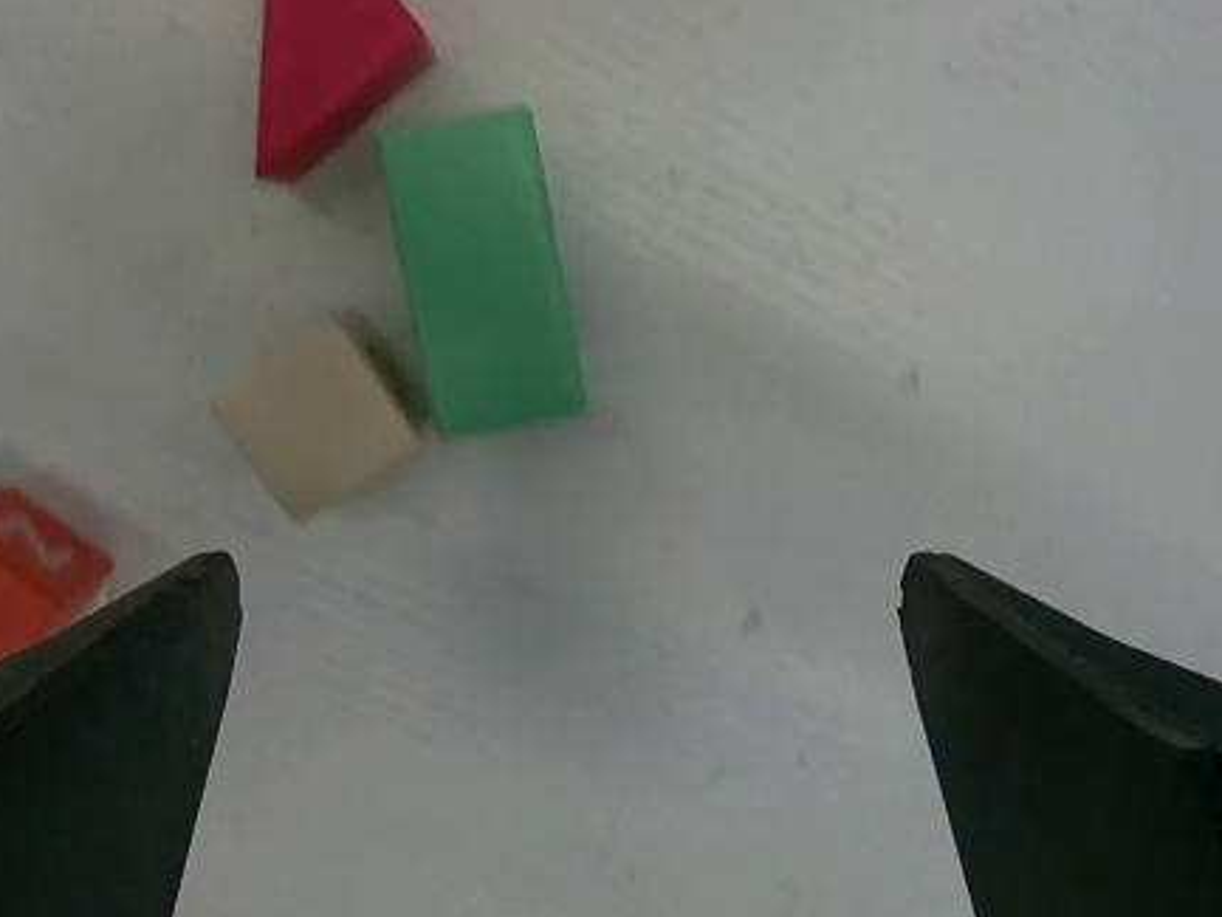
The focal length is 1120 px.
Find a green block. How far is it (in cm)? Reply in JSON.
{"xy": [464, 176], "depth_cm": 20.2}
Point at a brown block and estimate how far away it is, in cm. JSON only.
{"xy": [325, 416], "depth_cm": 20.8}
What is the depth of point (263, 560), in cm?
24.1
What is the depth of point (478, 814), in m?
0.26
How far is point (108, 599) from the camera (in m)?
0.24
